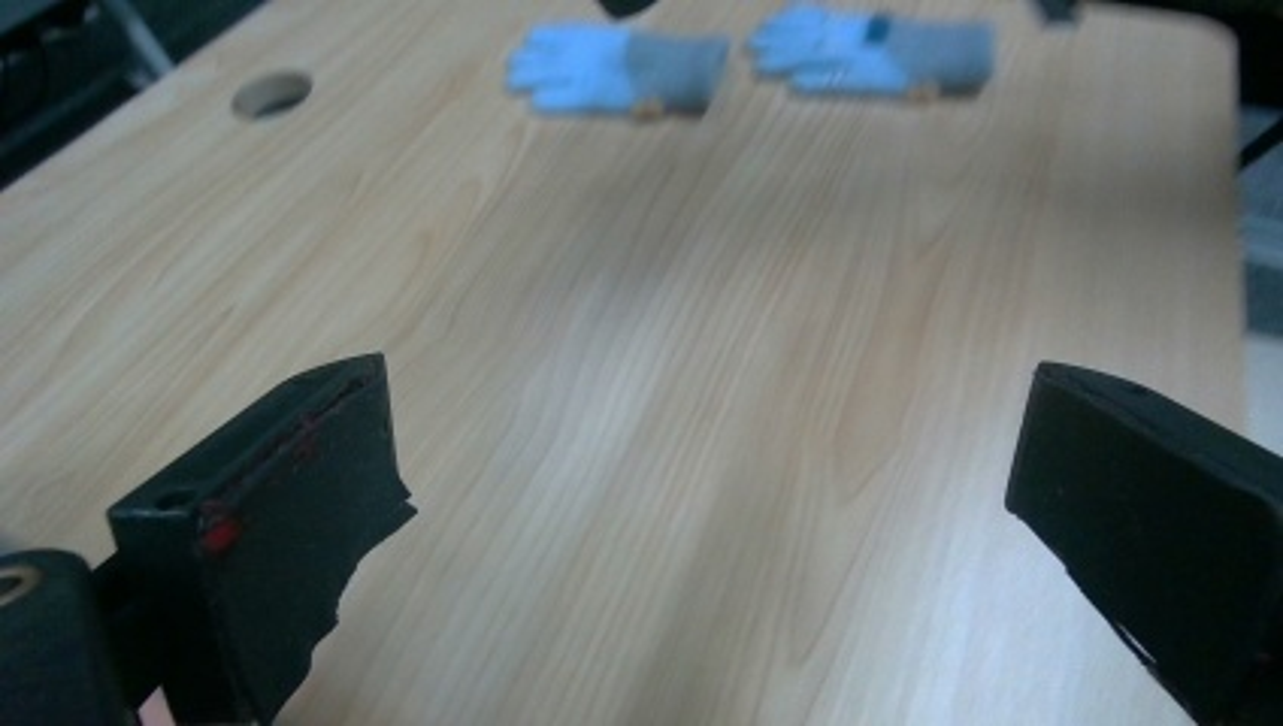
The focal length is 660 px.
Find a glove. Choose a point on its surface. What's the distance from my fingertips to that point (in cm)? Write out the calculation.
Where the fingertips would meet: pixel (697, 407), depth ≈ 11.4 cm
Glove: pixel (591, 68), depth ≈ 38.0 cm
Forward = object depth - fingertip depth = 38.0 - 11.4 = 26.6 cm
Right of the fingertips ≈ -3.9 cm
Down from the fingertips ≈ -17.9 cm
Total distance = √(forward² + right² + down²) = √(26.6² + (-3.9)² + (-17.9)²) = 32.3 cm
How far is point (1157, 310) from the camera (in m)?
0.27
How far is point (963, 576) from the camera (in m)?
0.21
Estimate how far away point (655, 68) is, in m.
0.37
